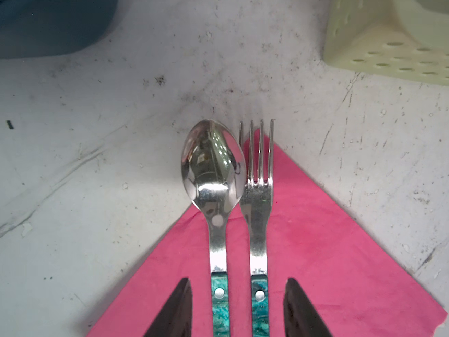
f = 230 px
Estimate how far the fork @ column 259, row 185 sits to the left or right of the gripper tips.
15 millimeters right

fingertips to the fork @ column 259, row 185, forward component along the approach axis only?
~75 millimeters

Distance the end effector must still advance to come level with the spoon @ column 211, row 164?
~62 millimeters

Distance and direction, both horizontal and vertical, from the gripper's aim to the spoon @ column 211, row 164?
15 millimeters left, 24 millimeters up

